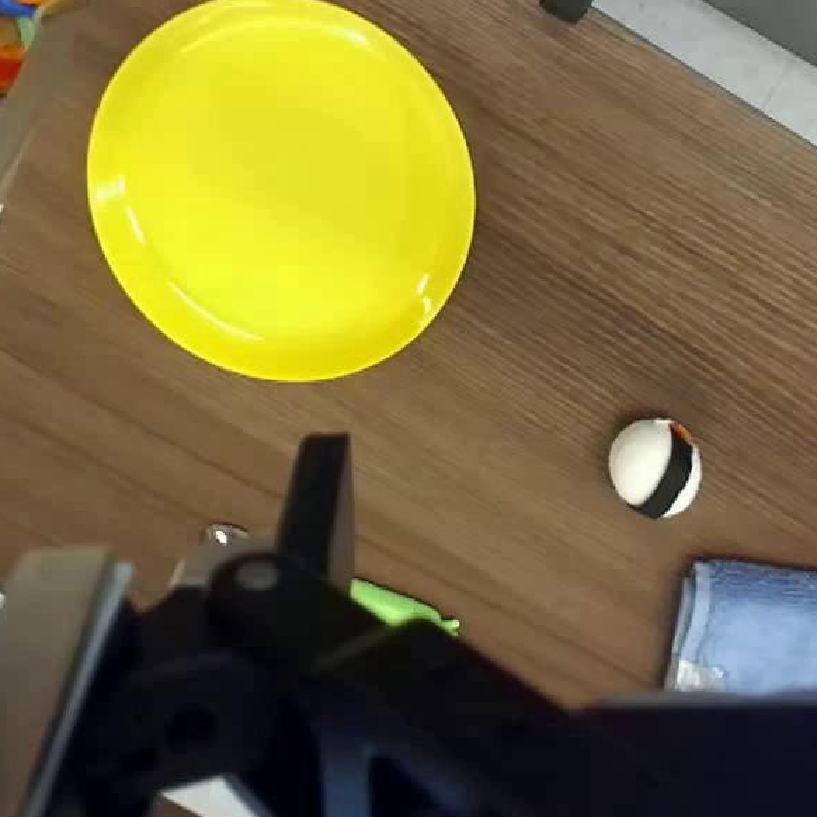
To spot the white ball near the beginning of an edge-to-edge sweep of the photo, should the sweep begin at the right or left edge?
right
If a marble started at the yellow plate at [278, 152] and rolled straight toward the right edge of the photo, would it cross the photo's centre line?
yes
Claim one: the yellow plate at [278, 152] is bigger than the white ball. Claim two: the white ball is bigger than the yellow plate at [278, 152]. Which claim is true, claim one or claim two?
claim one
Answer false or true: the white ball would be the shorter one if set beside the yellow plate at [278, 152].
true
